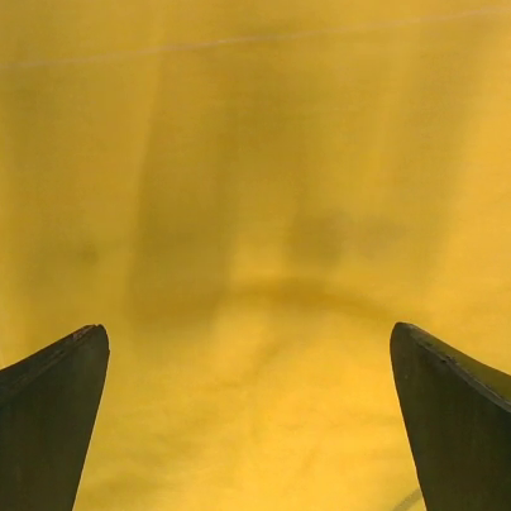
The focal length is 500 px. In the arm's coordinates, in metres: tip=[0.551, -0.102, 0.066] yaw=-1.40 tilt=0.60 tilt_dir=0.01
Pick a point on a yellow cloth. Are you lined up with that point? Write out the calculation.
Yellow cloth: at (244, 171)
Going straight down, the gripper lands at: (238, 302)
Gap right in the picture ≈ 0.002 m
Gap up in the picture ≈ 0.047 m
Picture right, in the arm's axes = (cos(yaw), sin(yaw)) = (cos(-1.40), sin(-1.40)) = (0.170, -0.985)
Picture up, in the arm's axes = (-sin(yaw), cos(yaw)) = (0.985, 0.170)
Move = gap right * picture right + gap up * picture up = 0.002 * (0.170, -0.985) + 0.047 * (0.985, 0.170) = (0.047, 0.006) m
Target = tip + move = (0.551, -0.102) + (0.047, 0.006) = (0.598, -0.096) m
Length of the move = sqrt(0.047^2 + 0.006^2) = 0.047 m
Lined up (within 0.02 m)? 0.047 >= 0.02, so no
